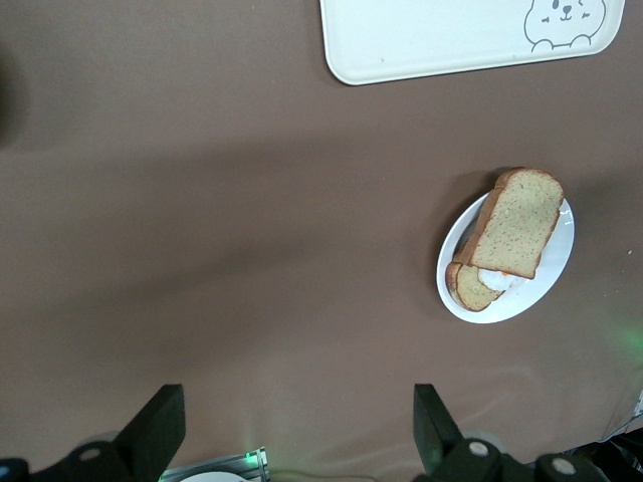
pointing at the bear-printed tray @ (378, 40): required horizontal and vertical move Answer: Right by 68 mm, then up by 262 mm
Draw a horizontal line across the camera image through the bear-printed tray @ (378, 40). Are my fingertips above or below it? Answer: Below
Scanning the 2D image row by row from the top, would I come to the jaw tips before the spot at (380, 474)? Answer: Yes
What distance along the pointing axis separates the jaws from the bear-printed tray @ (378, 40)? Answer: ~281 mm
